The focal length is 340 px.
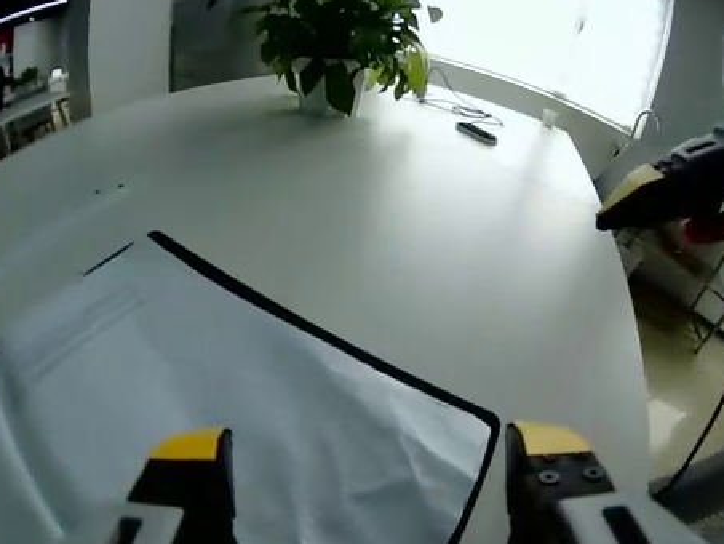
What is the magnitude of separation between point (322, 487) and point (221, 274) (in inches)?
6.73

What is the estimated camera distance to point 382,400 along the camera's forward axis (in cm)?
16.3

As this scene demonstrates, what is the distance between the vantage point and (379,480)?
0.130 m

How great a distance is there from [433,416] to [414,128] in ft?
2.057

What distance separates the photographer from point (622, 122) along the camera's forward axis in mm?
1504

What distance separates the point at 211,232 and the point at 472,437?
26.0 cm

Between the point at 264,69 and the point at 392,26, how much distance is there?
2.278 meters

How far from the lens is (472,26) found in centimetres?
164.7

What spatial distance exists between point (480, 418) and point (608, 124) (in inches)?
86.80

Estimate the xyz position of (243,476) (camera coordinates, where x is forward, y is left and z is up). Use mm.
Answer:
(125, 54, -91)

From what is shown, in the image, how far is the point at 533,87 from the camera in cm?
166.3

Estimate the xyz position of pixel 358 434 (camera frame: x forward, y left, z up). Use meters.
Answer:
(0.147, 0.002, -0.077)

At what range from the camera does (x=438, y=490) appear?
12.6cm

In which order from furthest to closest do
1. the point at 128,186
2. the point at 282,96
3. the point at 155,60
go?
the point at 155,60 > the point at 282,96 > the point at 128,186

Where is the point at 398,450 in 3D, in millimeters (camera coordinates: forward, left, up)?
(141, -17, -83)

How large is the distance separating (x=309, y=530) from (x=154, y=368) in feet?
0.392

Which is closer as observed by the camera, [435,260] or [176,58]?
[435,260]

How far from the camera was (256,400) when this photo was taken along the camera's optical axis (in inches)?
6.16

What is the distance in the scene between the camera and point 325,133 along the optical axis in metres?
0.544

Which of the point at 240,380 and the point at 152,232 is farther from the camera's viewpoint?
the point at 152,232

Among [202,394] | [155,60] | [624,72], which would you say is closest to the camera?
[202,394]

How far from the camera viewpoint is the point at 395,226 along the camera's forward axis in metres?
0.327

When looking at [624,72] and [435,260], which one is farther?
[624,72]
